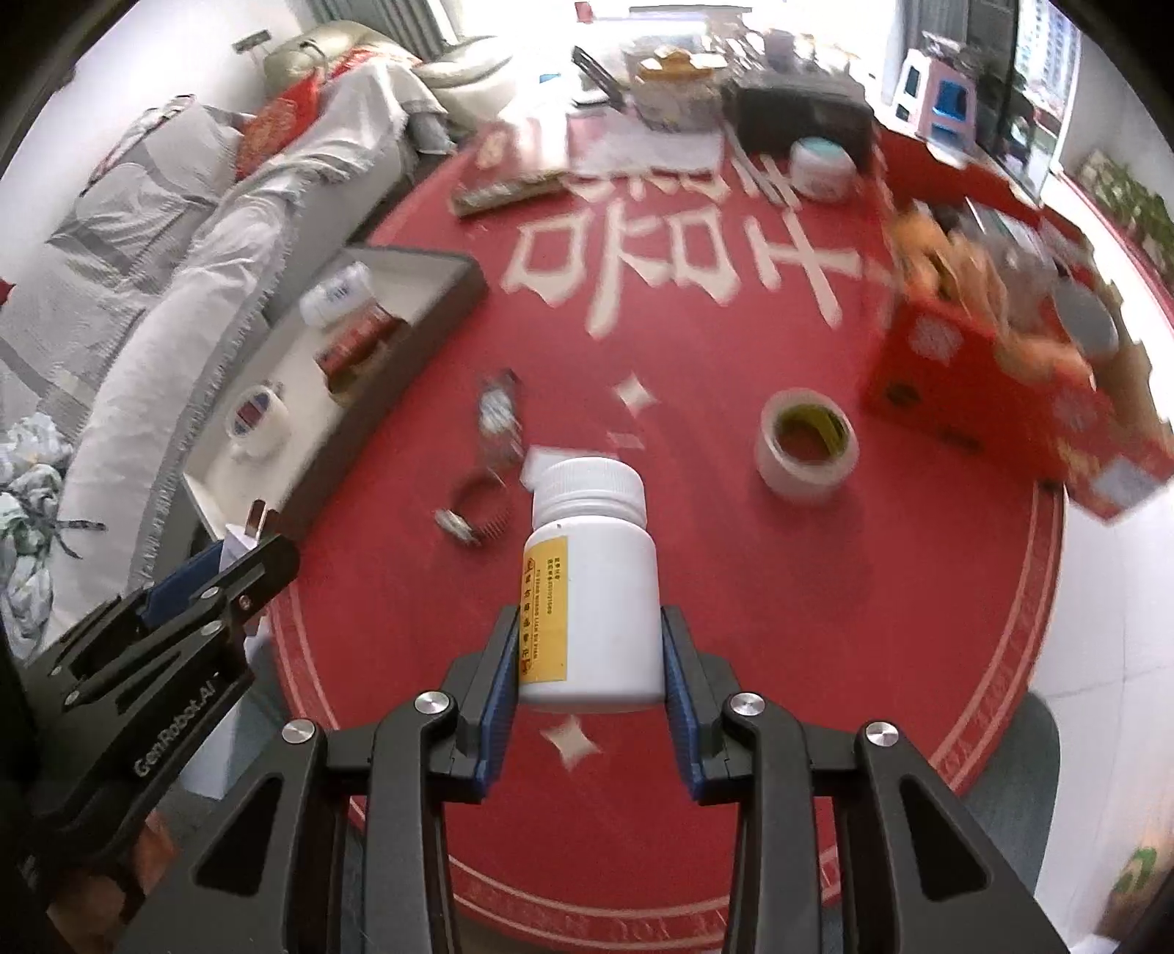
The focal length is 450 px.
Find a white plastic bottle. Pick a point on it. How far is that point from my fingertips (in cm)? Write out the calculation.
Where the fingertips would meet: at (595, 627), depth: about 12.9 cm
White plastic bottle: at (588, 647), depth: about 9.0 cm
Forward = object depth - fingertip depth = 9.0 - 12.9 = -3.9 cm
Right of the fingertips: about -0.2 cm
Down from the fingertips: about -0.7 cm
Total distance = sqrt(forward^2 + right^2 + down^2) = sqrt((-3.9)^2 + (-0.2)^2 + (-0.7)^2) = 4.0 cm
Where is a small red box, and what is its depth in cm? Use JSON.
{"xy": [943, 376], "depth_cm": 17.2}
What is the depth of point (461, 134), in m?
1.255
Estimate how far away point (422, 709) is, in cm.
7.3
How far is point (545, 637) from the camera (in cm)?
9.3
